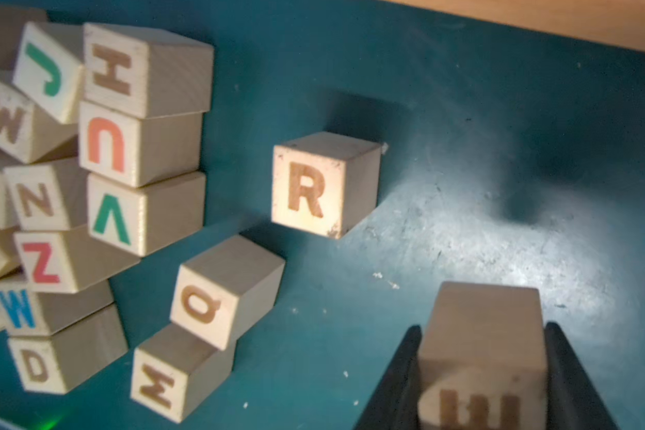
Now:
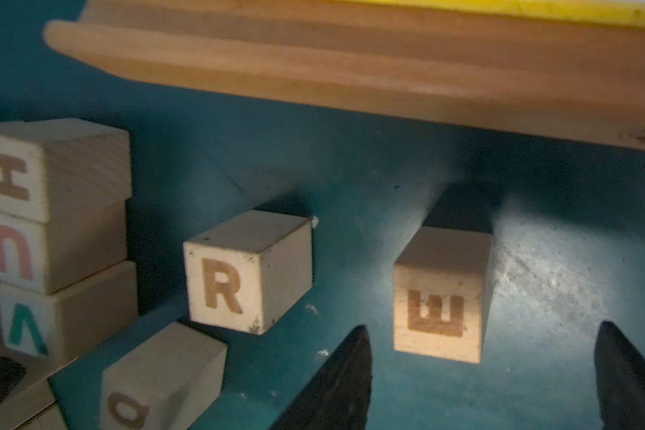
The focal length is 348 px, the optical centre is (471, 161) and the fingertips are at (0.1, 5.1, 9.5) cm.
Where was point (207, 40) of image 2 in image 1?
out of view
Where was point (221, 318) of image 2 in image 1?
[302, 220]
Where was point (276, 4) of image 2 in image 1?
out of view
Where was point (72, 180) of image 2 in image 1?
[167, 83]
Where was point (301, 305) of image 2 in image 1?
[361, 228]
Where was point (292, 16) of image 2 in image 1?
out of view
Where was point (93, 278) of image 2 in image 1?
[172, 181]
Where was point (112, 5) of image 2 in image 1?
out of view
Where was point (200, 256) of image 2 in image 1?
[289, 159]
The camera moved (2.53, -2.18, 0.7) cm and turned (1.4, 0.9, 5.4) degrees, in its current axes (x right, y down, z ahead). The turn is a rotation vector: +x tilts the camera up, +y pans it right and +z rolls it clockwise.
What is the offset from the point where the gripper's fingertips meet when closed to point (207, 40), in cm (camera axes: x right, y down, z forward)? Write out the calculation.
Same point in image 1: out of view, so can't triangulate
Depth by eye ≈ 7.5 cm
Right of the camera ≈ -5.7 cm
Down from the camera ≈ -2.4 cm
Offset = (right, down, depth) - fingertips = (-5.7, -2.4, 7.5) - (0.1, 5.1, 9.5) = (-5.8, -7.5, -2.0) cm
Would the fingertips close on that exact spot? no
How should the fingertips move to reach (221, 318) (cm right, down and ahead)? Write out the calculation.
Same point in image 1: (302, 220)
Lens distortion: small
With the camera's turn undone = (302, 220) rotated by (-1.4, -0.9, -5.4) degrees = (301, 245)
Disparity in x = 301 - 221 = 80 px
Pixels from centre = 301 - 471 = -170 px
Depth = (focal length · move right - pixels from centre · move ahead) / disparity = (348 · 2.53 - (-170) · 0.7) / 80 = (880.44 - (-119)) / 80 = 999.44 / 80 = 12.5 cm
Right of the camera ≈ -9.0 cm
Down from the camera ≈ 5.3 cm
Offset = (right, down, depth) - fingertips = (-9.0, 5.3, 12.5) - (0.1, 5.1, 9.5) = (-9.1, 0.2, 3.0) cm
Would the fingertips close on that exact spot? no
